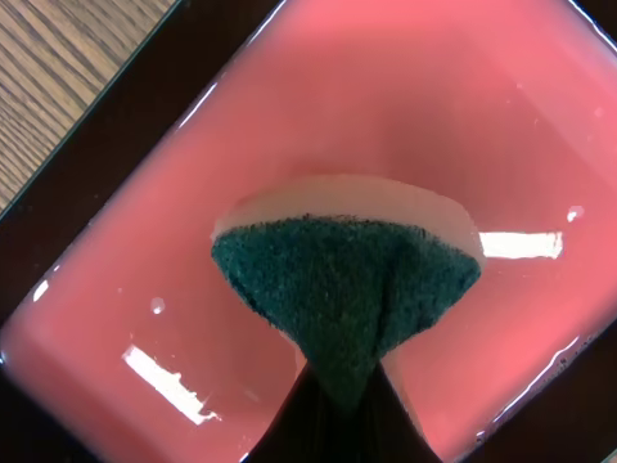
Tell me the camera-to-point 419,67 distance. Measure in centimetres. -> Approx. 15.0 centimeters.
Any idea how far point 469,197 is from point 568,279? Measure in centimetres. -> Approx. 5.0 centimeters.
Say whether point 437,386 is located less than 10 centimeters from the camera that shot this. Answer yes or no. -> No.
